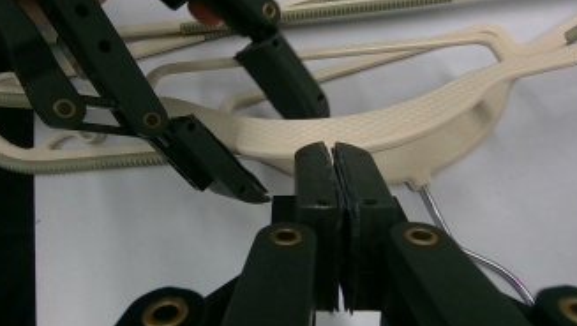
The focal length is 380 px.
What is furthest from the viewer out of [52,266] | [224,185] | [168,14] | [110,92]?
[168,14]

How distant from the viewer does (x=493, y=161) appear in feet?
0.540

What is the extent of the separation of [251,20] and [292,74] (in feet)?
0.080

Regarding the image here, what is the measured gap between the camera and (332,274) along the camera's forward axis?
7.6cm

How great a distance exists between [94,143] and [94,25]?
0.390 ft

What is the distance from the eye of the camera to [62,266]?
0.165m

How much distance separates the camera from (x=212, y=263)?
0.521 ft

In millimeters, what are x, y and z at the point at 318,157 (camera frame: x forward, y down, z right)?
(94, -1, 7)

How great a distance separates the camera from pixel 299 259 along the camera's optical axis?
0.205ft

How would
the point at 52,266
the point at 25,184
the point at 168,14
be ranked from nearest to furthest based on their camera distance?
the point at 52,266 → the point at 25,184 → the point at 168,14

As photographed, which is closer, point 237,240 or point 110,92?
point 110,92

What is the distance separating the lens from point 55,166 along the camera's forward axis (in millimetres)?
184

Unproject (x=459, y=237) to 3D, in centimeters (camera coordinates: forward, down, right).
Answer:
(15.2, 2.9, 6.8)

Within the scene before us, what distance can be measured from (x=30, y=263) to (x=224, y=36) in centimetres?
14.7

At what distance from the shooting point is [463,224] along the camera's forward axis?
0.154 m

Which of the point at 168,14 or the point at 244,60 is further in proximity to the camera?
the point at 168,14

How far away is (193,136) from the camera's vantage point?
10.4 cm

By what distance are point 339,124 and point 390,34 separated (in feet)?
0.353

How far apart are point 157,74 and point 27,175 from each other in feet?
0.262

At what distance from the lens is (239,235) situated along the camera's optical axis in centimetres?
16.3

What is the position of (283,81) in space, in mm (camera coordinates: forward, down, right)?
(144, -31, -2)

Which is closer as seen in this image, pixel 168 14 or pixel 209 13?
pixel 209 13
